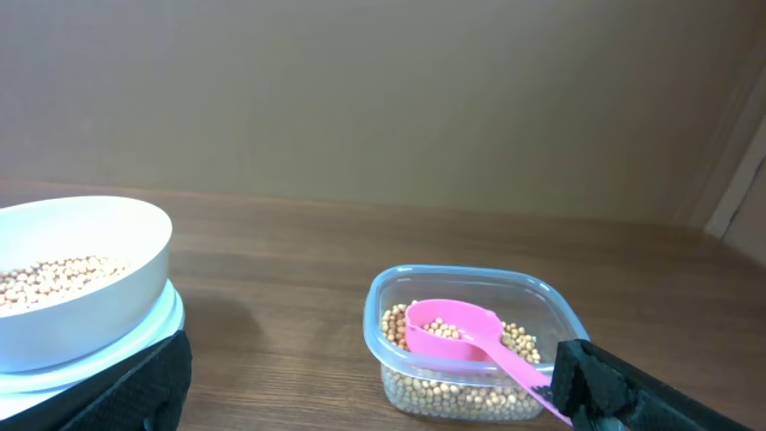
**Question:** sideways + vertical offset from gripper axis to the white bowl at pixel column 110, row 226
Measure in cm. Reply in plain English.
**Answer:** To line the gripper up with the white bowl at pixel column 110, row 226 in its own frame, it should move 24.9 cm to the left and 8.6 cm down.

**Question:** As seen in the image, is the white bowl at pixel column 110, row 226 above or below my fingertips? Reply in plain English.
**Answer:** The white bowl at pixel column 110, row 226 appears above the fingertips in the image.

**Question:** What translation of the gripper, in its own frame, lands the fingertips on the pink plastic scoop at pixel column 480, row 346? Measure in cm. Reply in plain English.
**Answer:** In the end effector's own frame, reaching the pink plastic scoop at pixel column 480, row 346 takes a move of 6.6 cm to the right, 11.3 cm down and 12.4 cm forward.

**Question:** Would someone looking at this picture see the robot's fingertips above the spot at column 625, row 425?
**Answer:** Yes.

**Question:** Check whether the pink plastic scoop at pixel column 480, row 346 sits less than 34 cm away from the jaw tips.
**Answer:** Yes.

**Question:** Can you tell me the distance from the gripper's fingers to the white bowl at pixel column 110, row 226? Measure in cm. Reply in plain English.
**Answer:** The white bowl at pixel column 110, row 226 sits 36.0 cm from the gripper's fingertips.

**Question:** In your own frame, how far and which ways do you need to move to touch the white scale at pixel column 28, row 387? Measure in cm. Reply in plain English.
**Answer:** From the current fingertip position, the white scale at pixel column 28, row 387 is reached by moving 21.5 cm to the left, 12.2 cm down and 9.7 cm forward.

